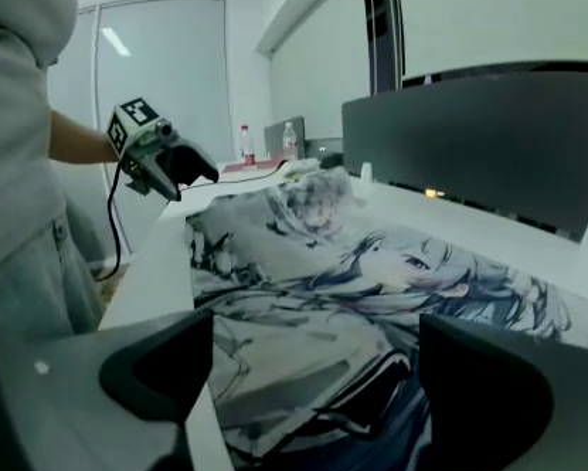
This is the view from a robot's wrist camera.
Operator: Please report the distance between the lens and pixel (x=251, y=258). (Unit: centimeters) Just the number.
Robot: 26.4
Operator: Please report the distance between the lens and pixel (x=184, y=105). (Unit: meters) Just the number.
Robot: 1.560
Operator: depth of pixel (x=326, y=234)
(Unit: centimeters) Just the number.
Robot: 30.8
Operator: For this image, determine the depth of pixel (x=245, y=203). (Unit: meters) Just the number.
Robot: 0.347
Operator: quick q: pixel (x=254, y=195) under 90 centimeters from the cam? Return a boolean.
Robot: true
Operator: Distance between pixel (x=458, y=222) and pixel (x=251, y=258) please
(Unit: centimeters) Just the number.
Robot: 33.1
